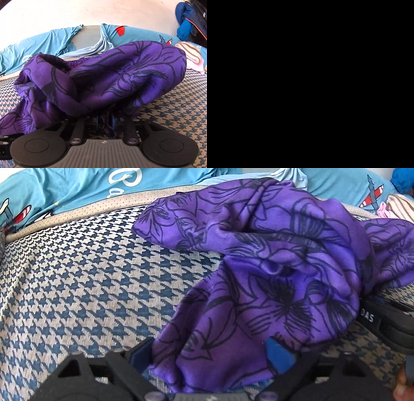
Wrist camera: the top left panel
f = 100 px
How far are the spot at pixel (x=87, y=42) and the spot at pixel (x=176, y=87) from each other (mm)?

about 388 mm

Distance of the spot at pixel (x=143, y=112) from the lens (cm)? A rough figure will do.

about 17 cm

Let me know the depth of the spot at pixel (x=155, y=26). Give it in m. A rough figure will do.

about 0.48 m

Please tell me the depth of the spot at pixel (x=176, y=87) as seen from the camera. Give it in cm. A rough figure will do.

about 23 cm

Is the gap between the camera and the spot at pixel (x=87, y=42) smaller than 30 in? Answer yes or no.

yes

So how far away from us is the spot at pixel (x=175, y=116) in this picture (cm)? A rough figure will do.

about 15 cm

